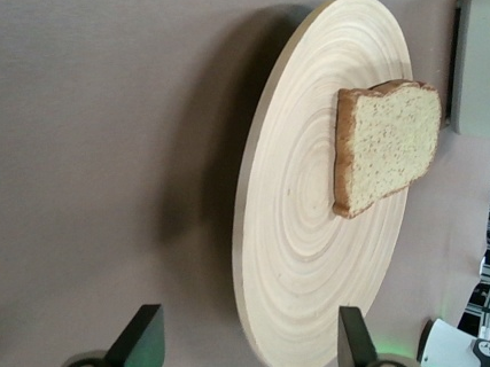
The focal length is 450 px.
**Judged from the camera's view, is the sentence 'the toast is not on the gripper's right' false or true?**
false

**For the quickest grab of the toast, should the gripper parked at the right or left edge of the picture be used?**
right

